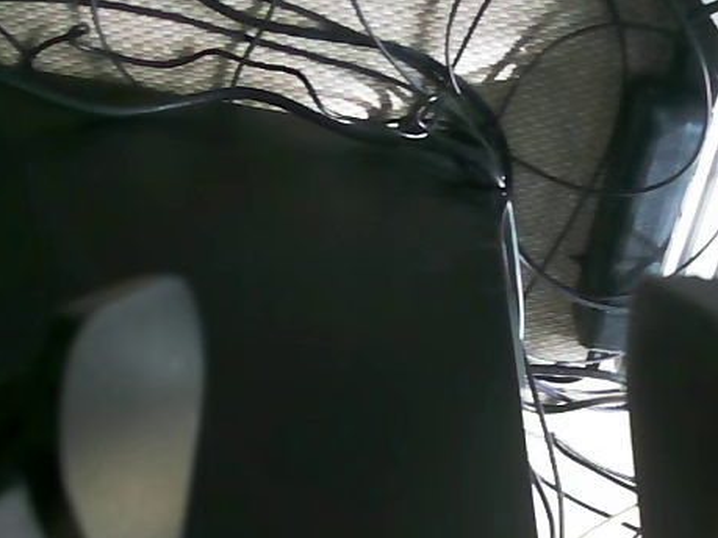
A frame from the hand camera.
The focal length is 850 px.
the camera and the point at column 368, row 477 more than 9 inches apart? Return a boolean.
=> True
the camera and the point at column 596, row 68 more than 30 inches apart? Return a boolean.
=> False
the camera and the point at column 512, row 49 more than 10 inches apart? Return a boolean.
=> True
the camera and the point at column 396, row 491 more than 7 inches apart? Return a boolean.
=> True
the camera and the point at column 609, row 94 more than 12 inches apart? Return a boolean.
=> True
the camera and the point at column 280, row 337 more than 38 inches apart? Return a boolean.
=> False
